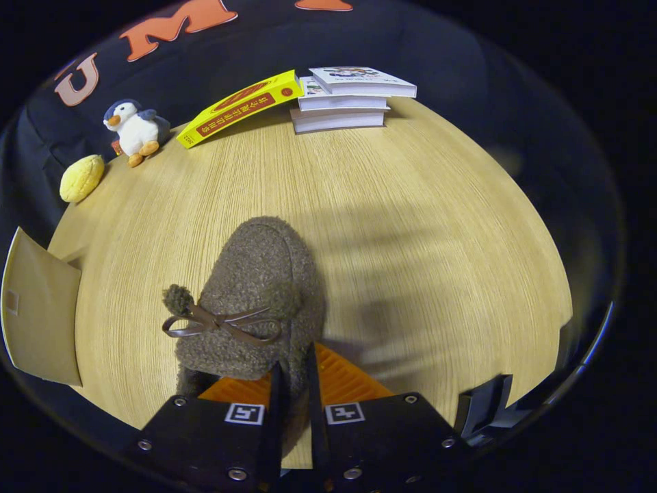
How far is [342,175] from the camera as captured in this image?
0.891ft

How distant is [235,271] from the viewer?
0.456ft

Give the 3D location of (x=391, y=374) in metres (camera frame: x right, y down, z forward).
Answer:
(0.055, 0.117, 0.149)

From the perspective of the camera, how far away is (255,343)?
10.5cm

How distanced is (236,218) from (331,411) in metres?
0.239

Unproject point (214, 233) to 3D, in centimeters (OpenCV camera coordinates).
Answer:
(-13.0, -1.9, 23.5)

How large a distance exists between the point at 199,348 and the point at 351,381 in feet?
0.278

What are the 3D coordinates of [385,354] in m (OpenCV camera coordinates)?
(0.050, 0.099, 0.160)

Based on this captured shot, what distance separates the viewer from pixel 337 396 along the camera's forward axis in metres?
0.079

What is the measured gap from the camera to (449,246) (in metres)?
0.211

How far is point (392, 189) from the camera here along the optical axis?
256 mm

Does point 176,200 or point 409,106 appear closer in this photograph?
point 176,200

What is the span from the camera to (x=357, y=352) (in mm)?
162

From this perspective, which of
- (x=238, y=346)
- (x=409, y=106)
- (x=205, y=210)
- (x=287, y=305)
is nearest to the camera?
(x=238, y=346)

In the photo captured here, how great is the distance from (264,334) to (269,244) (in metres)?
0.072

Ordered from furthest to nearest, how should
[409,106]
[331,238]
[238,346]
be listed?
[409,106] → [331,238] → [238,346]

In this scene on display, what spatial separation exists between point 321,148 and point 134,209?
0.332m

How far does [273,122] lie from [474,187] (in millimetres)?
373

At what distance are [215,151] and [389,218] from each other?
31.8cm

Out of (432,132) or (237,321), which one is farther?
(432,132)

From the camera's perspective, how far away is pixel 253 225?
0.541 ft

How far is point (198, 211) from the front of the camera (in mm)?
254

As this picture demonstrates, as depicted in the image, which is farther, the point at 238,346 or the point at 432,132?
the point at 432,132
